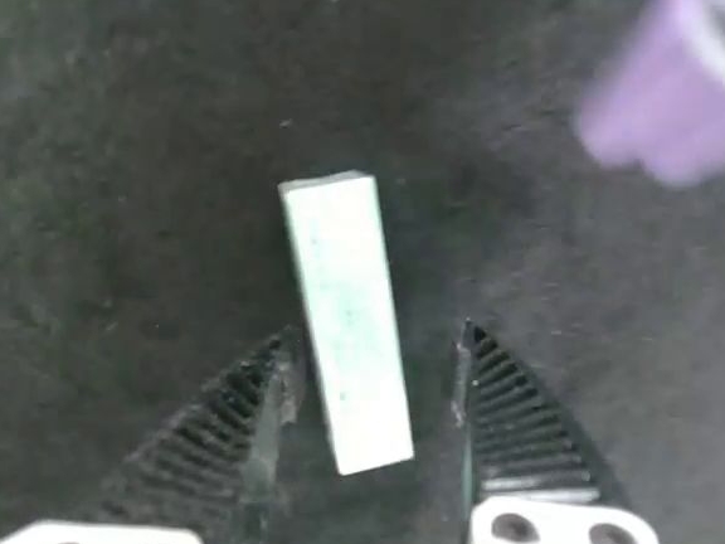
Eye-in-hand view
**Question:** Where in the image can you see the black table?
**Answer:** [97, 129]

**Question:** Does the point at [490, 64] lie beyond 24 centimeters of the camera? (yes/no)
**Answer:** no

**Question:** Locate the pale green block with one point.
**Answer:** [345, 319]

